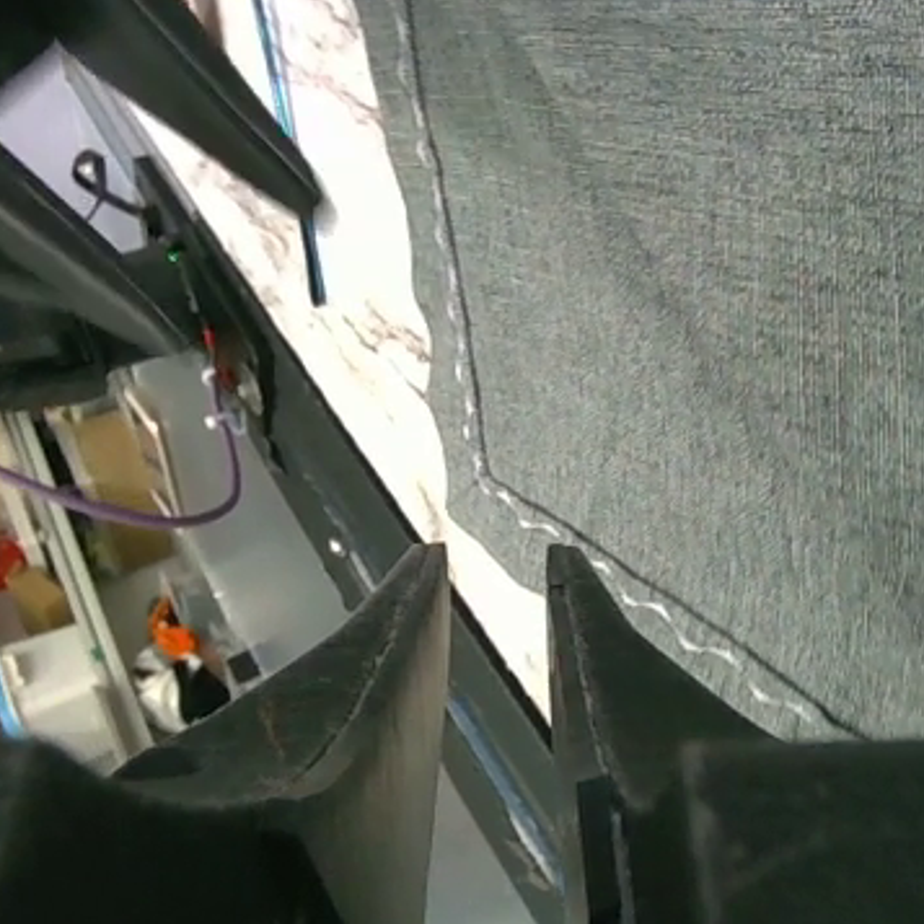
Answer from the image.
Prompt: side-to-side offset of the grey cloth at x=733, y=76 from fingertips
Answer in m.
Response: 0.040m right.

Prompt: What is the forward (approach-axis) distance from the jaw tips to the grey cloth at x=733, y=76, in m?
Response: 0.075m.

